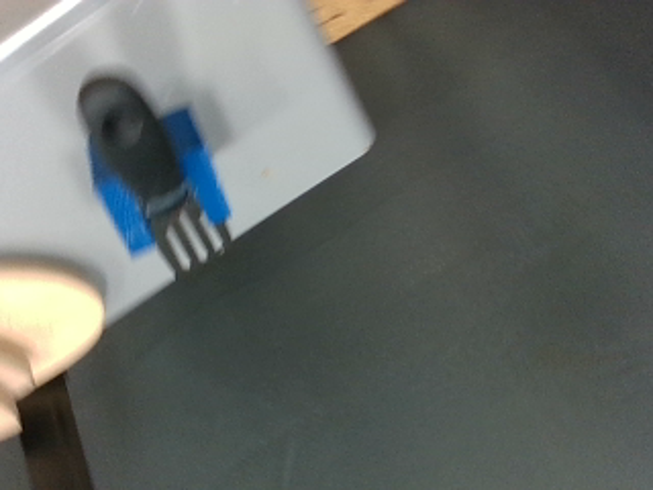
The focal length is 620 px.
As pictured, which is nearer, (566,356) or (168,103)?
(168,103)

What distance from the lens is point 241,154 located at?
13.40 inches

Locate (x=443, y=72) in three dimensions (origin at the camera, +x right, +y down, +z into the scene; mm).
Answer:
(101, -159, 585)

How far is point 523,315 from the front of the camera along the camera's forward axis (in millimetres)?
473

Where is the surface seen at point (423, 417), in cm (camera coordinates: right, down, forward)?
(6.5, 13.1, 46.7)

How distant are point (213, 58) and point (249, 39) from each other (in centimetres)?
1.9

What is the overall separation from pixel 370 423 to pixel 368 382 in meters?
0.03

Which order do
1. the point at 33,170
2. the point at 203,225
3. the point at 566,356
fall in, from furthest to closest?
the point at 566,356 → the point at 203,225 → the point at 33,170

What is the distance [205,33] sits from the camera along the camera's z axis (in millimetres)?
272

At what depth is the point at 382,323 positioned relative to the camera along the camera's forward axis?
1.658 feet

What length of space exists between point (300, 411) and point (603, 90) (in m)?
0.36

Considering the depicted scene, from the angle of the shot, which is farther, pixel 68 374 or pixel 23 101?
pixel 68 374

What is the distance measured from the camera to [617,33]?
547 millimetres

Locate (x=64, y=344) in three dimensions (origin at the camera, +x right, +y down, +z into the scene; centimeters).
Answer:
(-16.0, 6.0, 37.0)

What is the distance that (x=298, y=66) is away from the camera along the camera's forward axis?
31.0 cm

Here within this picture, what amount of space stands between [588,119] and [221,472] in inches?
16.36

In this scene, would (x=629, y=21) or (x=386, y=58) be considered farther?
(x=386, y=58)

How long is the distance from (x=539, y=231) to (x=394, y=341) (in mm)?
144

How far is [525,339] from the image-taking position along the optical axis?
466mm

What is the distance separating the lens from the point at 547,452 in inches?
17.08

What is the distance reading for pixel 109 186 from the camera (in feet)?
0.86

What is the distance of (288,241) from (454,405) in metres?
0.20

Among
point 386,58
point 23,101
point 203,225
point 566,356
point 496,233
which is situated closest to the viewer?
point 23,101
